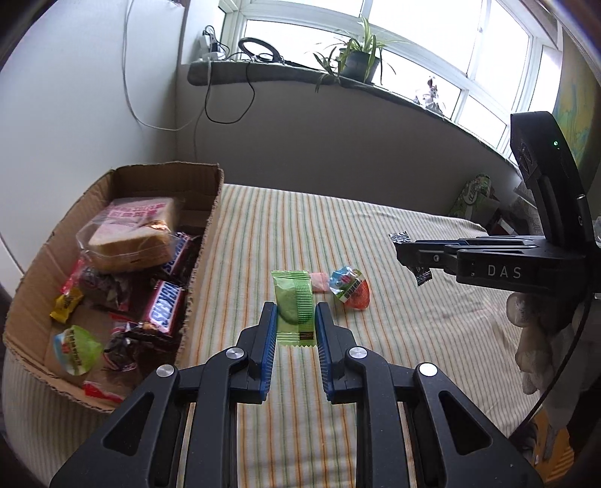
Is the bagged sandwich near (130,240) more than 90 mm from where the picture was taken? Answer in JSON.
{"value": true}
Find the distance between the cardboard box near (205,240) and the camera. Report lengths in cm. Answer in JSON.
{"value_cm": 16.3}
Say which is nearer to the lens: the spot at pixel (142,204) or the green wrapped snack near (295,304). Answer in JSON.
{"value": "green wrapped snack near (295,304)"}
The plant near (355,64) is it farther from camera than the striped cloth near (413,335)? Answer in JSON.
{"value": true}
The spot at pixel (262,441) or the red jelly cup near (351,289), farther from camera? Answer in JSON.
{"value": "red jelly cup near (351,289)"}
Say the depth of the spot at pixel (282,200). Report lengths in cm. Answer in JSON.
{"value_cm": 33.0}
